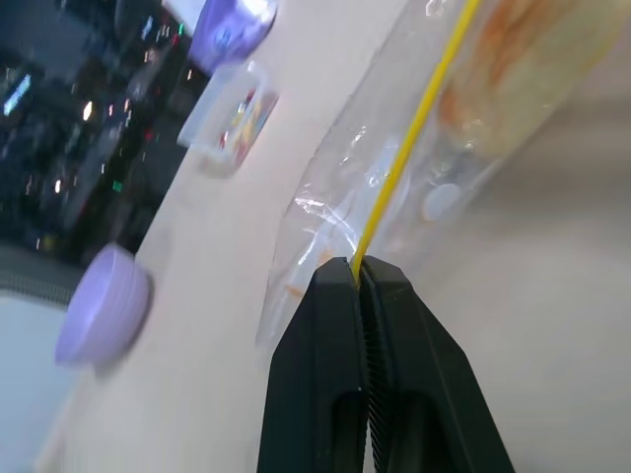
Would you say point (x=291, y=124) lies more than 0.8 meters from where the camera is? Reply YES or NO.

NO.

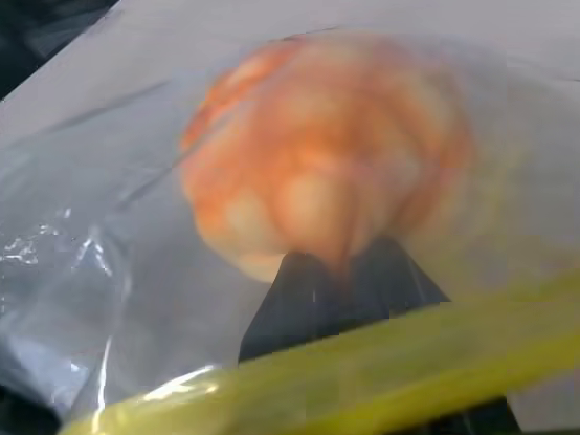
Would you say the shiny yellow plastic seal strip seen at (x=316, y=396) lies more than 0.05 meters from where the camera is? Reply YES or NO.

YES.

